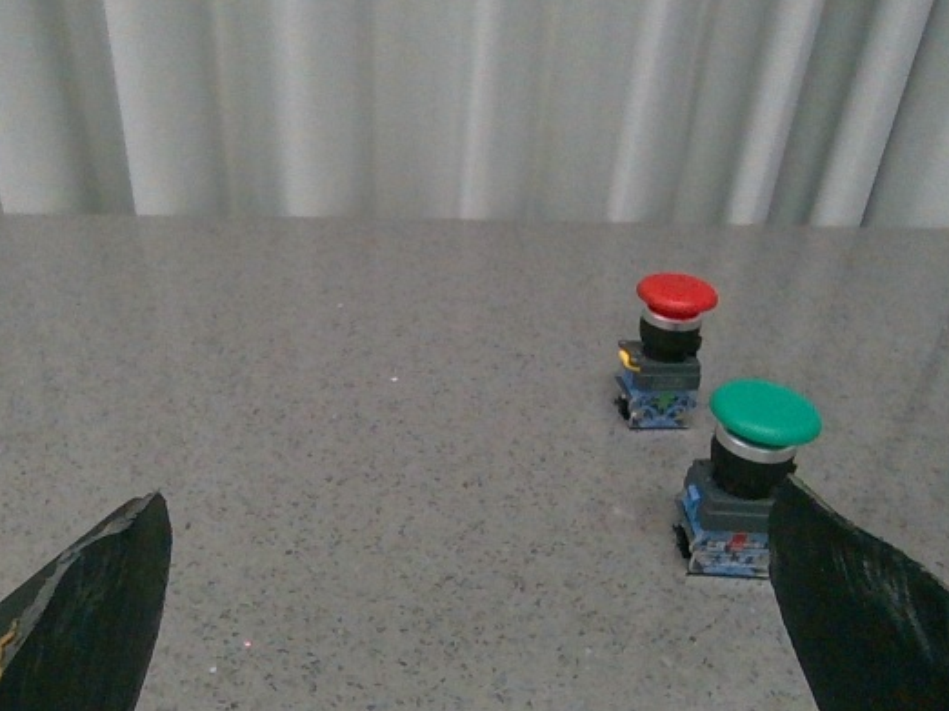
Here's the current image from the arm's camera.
Tell me which of the green button seen at (760, 411) and the red cap seen at (671, 293) sits nearer to the lens.
a) the green button
b) the red cap
=> a
What's the grasp width for the red cap seen at (671, 293)?
a) 3.6 cm
b) 15.3 cm
c) 7.4 cm
d) 31.5 cm
=> a
